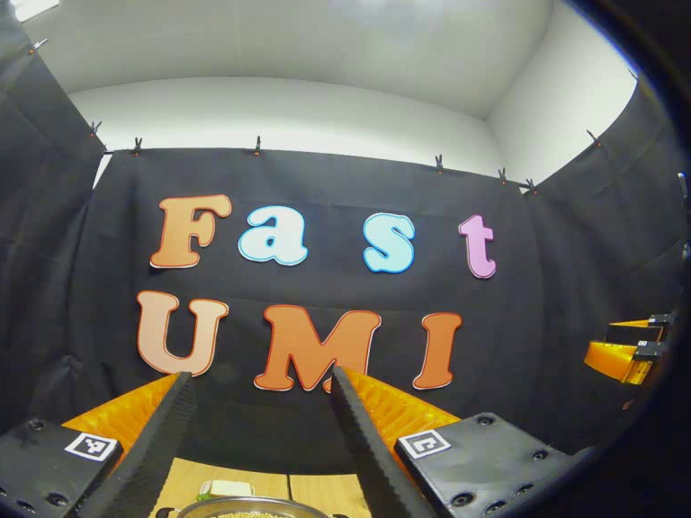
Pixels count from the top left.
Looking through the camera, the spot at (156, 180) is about 0.894 metres away.
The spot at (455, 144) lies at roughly 2.229 metres from the camera.
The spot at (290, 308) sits 0.831 metres from the camera.
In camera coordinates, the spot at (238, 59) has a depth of 1.842 metres.
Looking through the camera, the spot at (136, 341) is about 0.681 metres away.
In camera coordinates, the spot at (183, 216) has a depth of 0.866 metres.
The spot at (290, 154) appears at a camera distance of 1.106 metres.
